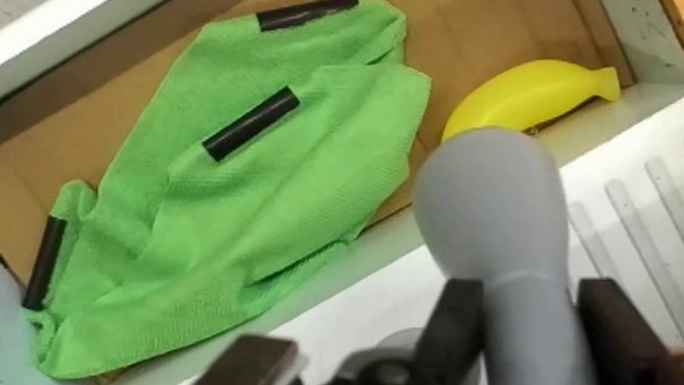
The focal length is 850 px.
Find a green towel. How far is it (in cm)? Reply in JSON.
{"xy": [199, 236], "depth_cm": 42.0}
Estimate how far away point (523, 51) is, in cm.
42.4
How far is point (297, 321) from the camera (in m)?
0.357
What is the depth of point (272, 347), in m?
0.127
